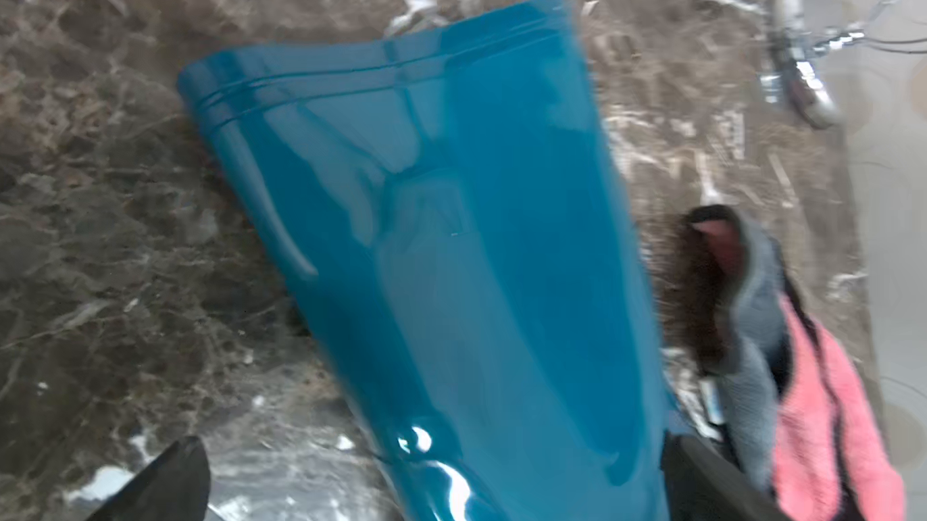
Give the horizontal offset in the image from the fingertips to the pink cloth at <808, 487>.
22.0 centimeters to the right.
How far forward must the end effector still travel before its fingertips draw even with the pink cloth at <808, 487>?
10.2 centimeters.
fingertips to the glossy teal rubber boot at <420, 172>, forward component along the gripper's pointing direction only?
8.8 centimeters.
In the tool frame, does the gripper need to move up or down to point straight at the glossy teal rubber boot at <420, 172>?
Up.
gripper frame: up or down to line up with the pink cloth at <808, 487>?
Down.
